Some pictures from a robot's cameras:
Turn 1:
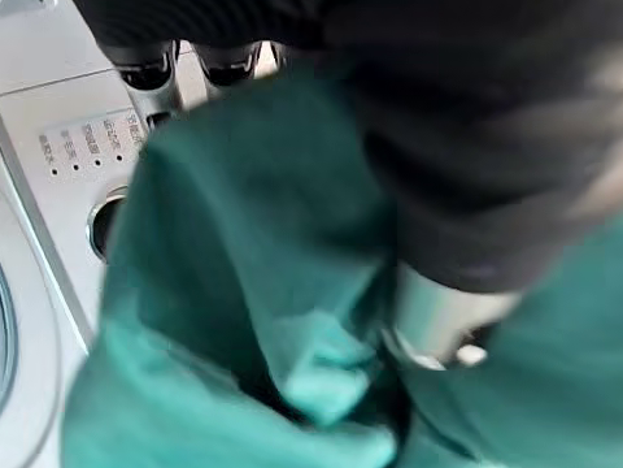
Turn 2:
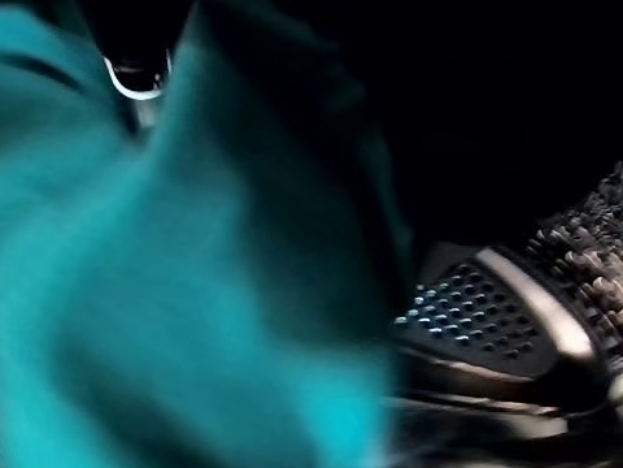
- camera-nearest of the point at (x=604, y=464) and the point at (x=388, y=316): point at (x=388, y=316)
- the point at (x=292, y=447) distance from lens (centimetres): 8.2
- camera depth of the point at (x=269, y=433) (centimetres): 8.1
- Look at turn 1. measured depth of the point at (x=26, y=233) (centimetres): 25.7
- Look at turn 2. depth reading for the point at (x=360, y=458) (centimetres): 8.6
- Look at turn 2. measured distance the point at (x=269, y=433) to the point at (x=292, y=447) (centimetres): 0.6
